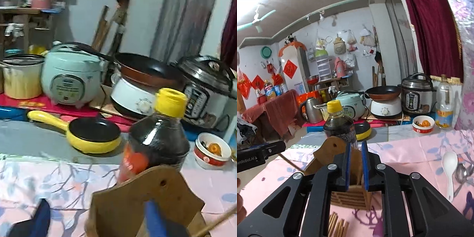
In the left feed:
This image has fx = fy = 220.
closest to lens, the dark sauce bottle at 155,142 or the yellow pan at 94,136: The dark sauce bottle
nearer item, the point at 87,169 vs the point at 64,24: The point at 87,169
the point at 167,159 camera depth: 227 millimeters
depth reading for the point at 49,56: 716 millimeters
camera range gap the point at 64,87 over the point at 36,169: 269 millimeters
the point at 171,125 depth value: 235 millimeters
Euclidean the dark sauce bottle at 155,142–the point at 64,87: 540 millimeters
